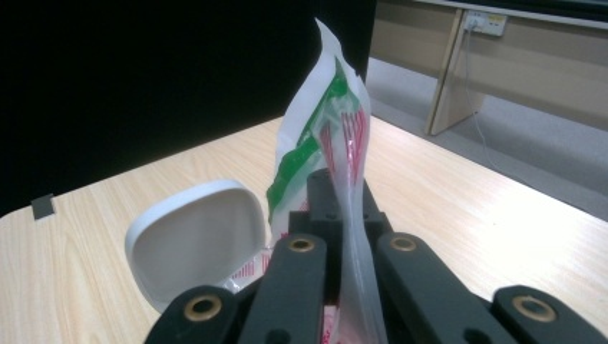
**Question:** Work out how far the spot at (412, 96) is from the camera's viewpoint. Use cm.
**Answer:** 225.5 centimetres

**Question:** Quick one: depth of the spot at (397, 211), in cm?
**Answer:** 40.6 centimetres

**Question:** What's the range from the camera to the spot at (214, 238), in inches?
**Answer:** 7.0 inches

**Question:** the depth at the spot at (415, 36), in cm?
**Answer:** 166.7 centimetres

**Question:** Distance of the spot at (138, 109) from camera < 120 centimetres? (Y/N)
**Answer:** Y

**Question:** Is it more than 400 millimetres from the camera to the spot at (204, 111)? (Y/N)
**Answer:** Y

